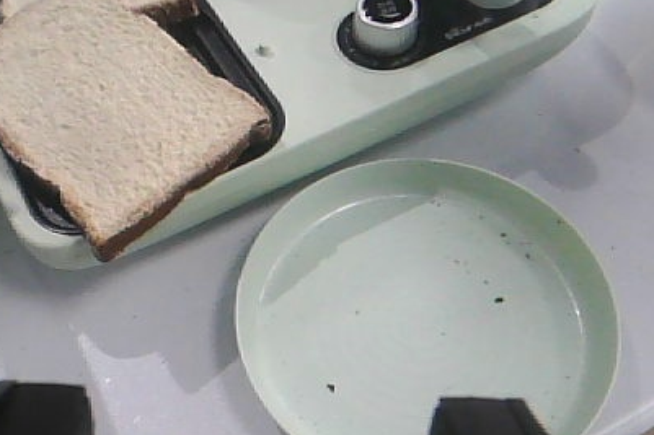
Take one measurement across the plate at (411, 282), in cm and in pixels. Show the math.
Physical size ≈ 18.6 cm
Edge pixels: (249, 371), (598, 265)
Apparent size = √((598 - 249)² + (371 - 265)²) = 365 px
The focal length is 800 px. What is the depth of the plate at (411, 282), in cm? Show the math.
Depth = focal length × physical size / apparent size = 800 × 18.6 / 365 = 40.8 cm
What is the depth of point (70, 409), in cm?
11.0
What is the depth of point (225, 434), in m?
0.40
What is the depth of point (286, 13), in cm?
45.3
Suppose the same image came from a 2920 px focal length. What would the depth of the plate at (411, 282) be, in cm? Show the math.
Depth = focal length × physical size / apparent size = 2920 × 18.6 / 365 = 148.8 cm
